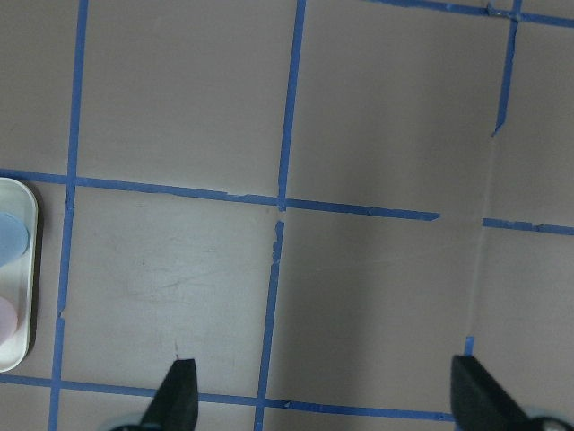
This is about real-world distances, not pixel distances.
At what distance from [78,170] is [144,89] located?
11.8 cm

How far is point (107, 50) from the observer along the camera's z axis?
18.17 inches

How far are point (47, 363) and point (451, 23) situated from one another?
608 millimetres

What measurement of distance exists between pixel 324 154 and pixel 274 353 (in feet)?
0.785

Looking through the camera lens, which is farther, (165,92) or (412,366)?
(412,366)

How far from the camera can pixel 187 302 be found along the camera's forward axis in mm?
484

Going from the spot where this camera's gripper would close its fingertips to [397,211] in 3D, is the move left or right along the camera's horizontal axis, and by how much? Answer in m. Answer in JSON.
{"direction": "right", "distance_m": 0.113}

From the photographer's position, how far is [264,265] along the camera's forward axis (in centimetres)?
48.4

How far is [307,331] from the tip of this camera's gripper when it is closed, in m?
0.339

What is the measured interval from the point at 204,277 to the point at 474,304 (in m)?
0.320

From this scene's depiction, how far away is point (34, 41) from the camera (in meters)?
0.459

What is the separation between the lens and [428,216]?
0.484 m

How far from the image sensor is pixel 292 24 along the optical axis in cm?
46.5

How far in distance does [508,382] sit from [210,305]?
0.370 metres

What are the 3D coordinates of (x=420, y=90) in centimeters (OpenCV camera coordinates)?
(14.9, -14.4, 47.4)

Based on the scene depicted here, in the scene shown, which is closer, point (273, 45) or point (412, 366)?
point (273, 45)

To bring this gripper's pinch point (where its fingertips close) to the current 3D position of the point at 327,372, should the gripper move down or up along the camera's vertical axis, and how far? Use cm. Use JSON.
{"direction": "down", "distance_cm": 12.7}

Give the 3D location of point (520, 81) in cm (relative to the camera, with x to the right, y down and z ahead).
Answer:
(26.5, -15.6, 47.6)

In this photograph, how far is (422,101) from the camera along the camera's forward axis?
0.475 meters

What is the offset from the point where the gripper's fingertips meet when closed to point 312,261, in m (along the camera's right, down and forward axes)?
(0.015, -0.006, 0.324)

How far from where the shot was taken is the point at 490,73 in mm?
474

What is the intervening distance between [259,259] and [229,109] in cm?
17.5

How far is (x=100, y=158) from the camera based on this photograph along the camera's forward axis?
1.541 feet

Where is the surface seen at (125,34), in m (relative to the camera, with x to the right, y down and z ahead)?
(-0.182, -0.202, 0.461)
